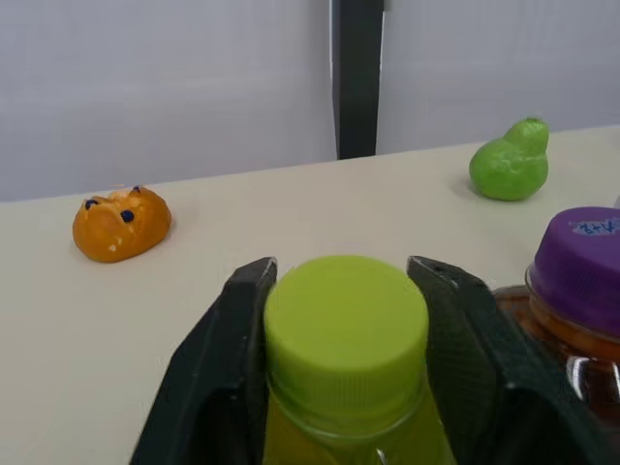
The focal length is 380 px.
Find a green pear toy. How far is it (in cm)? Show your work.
Location: (509, 162)
Endpoints: (499, 138), (535, 192)
Apparent size = √((535 - 499)² + (192 - 138)²) = 65 px
Real size ≈ 6.7 cm
Distance from the camera = focal length · real size / apparent size = 380 · 6.7 / 65 = 39.2 cm
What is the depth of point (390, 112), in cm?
67.2
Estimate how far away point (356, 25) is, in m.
0.574
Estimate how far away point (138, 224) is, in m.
0.342
